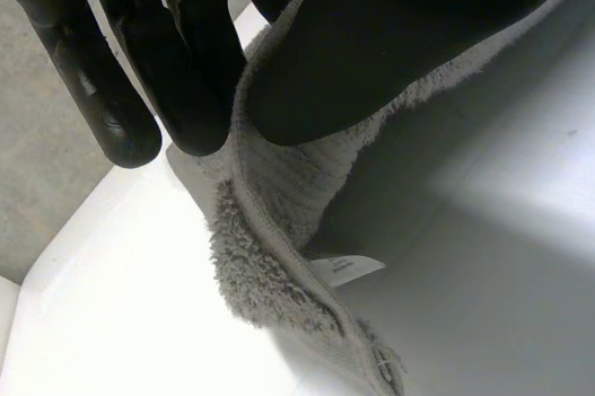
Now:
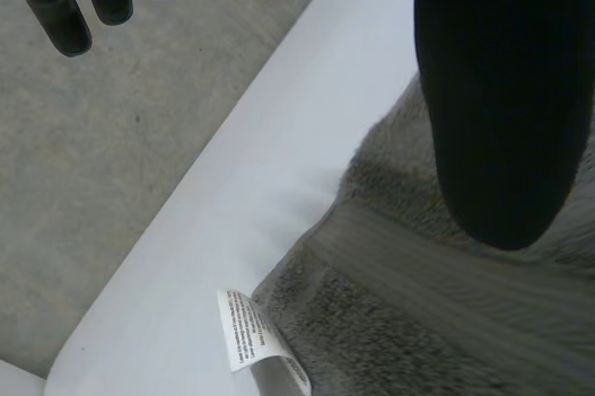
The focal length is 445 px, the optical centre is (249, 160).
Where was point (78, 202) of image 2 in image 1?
[56, 128]
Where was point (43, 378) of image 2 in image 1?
[18, 284]
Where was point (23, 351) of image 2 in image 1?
[0, 260]
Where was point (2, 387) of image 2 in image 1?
out of view
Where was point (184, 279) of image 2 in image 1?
[145, 198]
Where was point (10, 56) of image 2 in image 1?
out of view
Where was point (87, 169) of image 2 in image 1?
[66, 98]
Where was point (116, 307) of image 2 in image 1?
[86, 224]
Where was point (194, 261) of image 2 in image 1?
[155, 183]
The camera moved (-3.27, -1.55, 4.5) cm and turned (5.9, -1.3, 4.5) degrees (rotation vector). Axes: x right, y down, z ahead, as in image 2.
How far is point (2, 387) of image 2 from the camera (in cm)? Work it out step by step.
Match in image 1: out of view, so can't triangulate
Estimated depth: about 51.9 cm
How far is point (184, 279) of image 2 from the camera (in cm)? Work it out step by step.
Match in image 1: (145, 198)
Lens distortion: small
With the camera's turn undone = (145, 198) rotated by (-5.9, 1.3, -4.5) degrees = (159, 252)
Disparity in y = 252 - 279 = -27 px
Pixels from centre = 252 - 160 = 92 px
Depth = (focal length * move down - pixels from centre * move ahead) / disparity = (445 * (-1.55) - 92 * 4.5) / (-27) = (-689.75 - 414) / (-27) = -1103.75 / (-27) = 40.9 cm
